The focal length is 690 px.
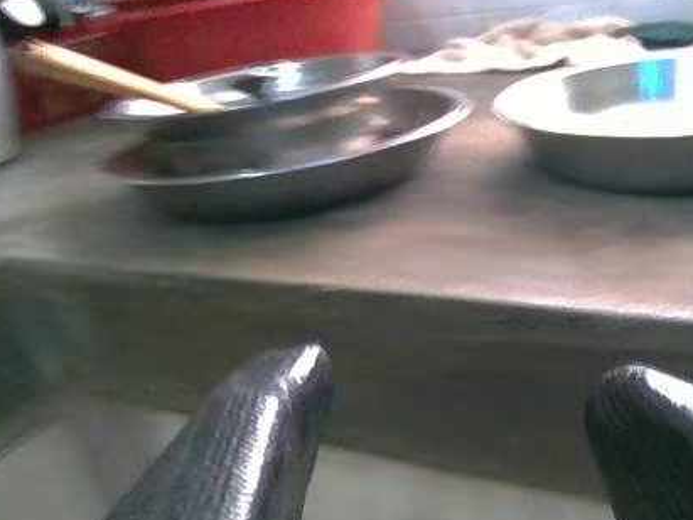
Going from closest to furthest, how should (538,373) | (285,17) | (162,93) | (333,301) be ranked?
(538,373), (333,301), (162,93), (285,17)

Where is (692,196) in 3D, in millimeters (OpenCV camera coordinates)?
(133, -25, 254)

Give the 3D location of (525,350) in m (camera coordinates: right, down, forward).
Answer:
(0.055, 0.028, 0.207)

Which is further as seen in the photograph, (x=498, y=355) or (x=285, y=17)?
(x=285, y=17)

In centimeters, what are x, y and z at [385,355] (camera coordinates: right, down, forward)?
(1.4, 3.4, 23.9)

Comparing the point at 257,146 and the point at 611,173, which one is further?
the point at 257,146

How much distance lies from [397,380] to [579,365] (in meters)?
0.068

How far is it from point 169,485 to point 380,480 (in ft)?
0.822

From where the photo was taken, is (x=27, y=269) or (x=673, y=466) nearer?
(x=673, y=466)

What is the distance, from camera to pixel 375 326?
23.6cm

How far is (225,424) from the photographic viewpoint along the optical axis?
0.073 metres

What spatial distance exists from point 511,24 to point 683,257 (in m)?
0.558

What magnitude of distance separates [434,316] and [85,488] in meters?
0.261

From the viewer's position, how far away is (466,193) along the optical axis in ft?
0.999

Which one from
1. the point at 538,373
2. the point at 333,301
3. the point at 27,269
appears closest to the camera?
the point at 538,373

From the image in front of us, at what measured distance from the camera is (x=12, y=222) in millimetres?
396

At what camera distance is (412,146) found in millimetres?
306

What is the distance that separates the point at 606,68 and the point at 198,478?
354 millimetres

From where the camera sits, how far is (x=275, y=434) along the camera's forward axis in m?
0.074

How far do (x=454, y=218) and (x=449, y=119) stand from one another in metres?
0.068

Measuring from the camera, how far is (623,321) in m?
0.186

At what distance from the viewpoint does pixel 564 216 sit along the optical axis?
0.849 feet

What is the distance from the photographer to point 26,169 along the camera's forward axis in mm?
524
